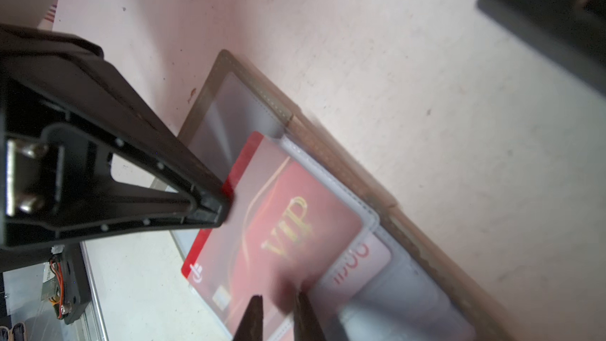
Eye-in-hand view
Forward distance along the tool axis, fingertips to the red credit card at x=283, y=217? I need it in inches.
0.6 inches
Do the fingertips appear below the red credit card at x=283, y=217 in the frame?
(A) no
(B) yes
B
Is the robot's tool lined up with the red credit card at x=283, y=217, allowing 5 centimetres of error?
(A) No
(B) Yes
B
